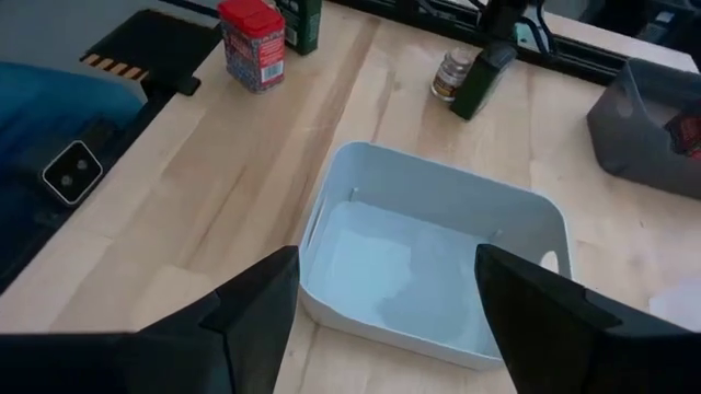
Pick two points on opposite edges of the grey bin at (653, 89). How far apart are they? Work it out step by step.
Actual span ~ 15.8 cm
Opposite edges: (644, 60), (644, 183)
Apparent span = 183 - 60 = 123 px
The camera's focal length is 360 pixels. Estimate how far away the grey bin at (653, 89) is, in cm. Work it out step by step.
Distance = focal length * actual span / apparent span = 360 * 15.8 / 123 = 46.2 cm
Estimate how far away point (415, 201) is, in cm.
33.4
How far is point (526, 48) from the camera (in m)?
0.54
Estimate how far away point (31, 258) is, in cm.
27.5
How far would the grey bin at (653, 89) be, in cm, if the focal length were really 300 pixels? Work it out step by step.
Distance = focal length * actual span / apparent span = 300 * 15.8 / 123 = 38.5 cm
